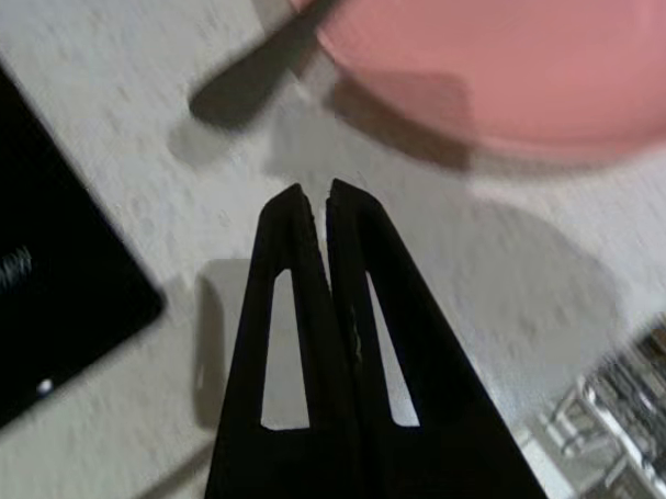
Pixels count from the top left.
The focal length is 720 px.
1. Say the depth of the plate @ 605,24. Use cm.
Around 26.3 centimeters
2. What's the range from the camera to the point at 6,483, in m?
Around 0.226 meters
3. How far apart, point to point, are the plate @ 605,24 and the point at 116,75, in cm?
Around 17.8 centimeters
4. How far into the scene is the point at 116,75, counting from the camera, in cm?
Around 25.7 centimeters
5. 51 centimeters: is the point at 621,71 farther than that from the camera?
No
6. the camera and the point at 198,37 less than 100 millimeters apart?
No
